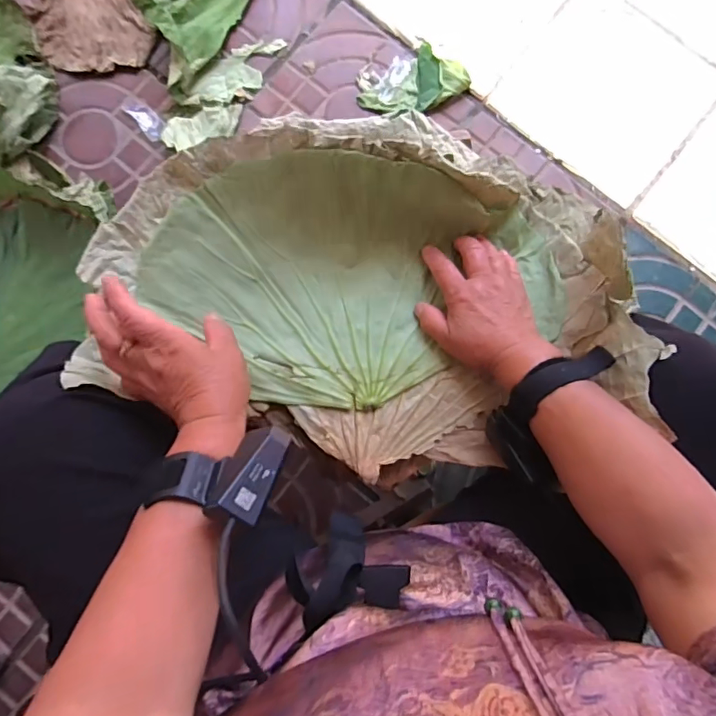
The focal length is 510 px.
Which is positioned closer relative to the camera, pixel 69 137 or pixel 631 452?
pixel 631 452

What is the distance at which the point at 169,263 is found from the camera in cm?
48.3

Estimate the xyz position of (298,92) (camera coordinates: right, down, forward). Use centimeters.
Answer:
(-9.9, -46.0, 87.8)

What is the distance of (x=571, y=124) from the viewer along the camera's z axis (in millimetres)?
847

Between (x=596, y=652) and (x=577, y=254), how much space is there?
0.341 metres

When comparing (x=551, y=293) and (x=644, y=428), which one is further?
(x=551, y=293)

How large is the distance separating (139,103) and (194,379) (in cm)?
74.0

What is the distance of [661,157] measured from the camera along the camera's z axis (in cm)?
80.0

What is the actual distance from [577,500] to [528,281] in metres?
0.225

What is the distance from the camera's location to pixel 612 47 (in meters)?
0.840

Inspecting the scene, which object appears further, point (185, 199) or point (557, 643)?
point (185, 199)

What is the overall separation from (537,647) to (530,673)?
0.017 meters

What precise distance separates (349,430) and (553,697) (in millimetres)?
285

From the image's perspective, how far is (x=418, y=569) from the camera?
1.210 feet

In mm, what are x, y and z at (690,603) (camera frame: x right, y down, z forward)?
(184, 135, 268)

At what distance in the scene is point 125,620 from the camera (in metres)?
0.283

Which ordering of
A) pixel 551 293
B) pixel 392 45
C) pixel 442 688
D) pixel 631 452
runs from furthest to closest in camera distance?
1. pixel 392 45
2. pixel 551 293
3. pixel 631 452
4. pixel 442 688

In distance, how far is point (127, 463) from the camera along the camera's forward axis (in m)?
0.431

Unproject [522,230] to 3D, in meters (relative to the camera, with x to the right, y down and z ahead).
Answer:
(0.166, -0.128, 0.492)

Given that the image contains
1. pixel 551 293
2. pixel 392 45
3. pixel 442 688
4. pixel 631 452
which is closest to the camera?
pixel 442 688

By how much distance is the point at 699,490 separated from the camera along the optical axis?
29.9cm

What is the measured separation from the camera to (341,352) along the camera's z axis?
476 mm

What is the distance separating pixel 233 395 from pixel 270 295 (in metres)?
0.129
